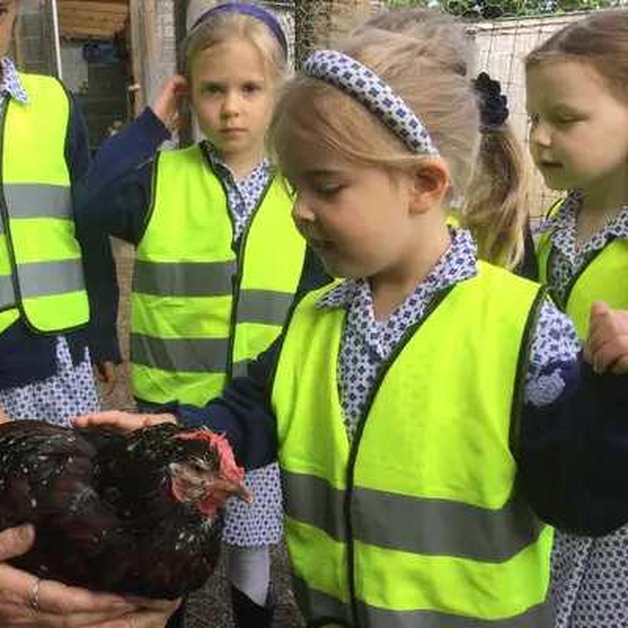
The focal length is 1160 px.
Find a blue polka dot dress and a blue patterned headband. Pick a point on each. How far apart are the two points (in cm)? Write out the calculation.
Blue polka dot dress: at (266, 478), depth: about 155.4 cm
Blue patterned headband: at (371, 96), depth: about 104.4 cm
Offset across the image: about 41.9 cm
Depth offset = 155.4 - 104.4 = 51.0 cm
Distance = sqrt(offset across the image^2 + depth offset^2) = sqrt(41.9^2 + 51.0^2) = 66.0 cm
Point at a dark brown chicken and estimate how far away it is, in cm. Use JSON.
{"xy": [104, 503], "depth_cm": 107.9}
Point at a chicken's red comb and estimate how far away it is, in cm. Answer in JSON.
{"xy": [219, 446], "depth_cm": 107.5}
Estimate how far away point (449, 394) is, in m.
1.031
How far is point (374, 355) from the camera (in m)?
1.081
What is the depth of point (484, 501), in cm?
101.8
